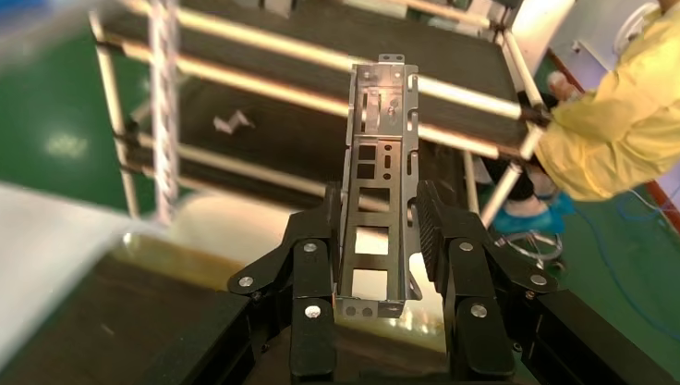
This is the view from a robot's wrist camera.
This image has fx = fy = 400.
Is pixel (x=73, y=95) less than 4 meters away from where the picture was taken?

Yes.

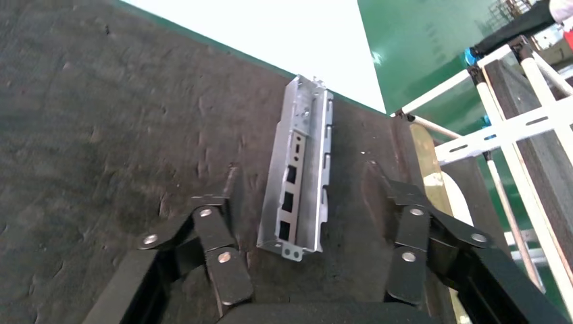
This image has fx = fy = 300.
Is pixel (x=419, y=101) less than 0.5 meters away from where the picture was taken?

No.

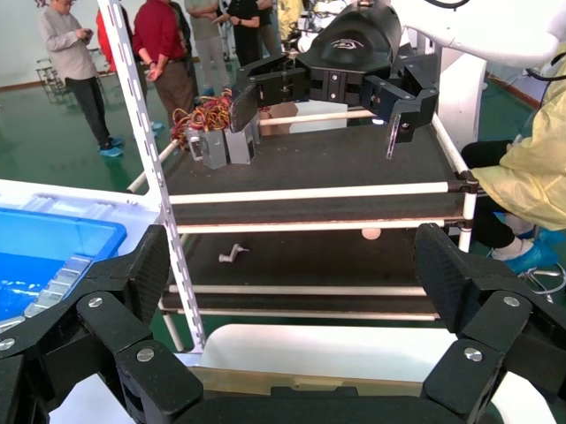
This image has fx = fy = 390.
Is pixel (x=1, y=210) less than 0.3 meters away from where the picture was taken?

No.

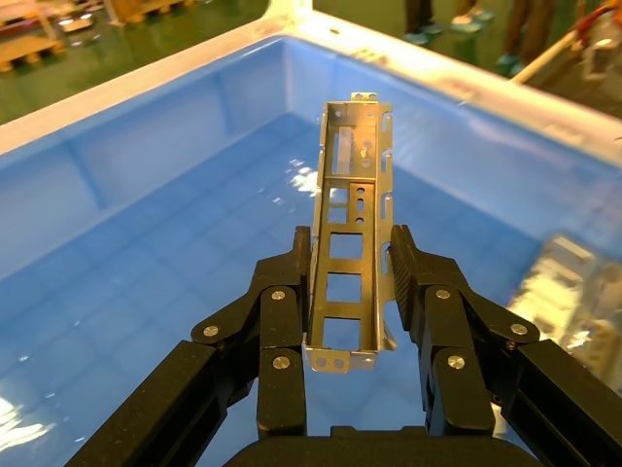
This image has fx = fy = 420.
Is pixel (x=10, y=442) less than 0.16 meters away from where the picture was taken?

No.

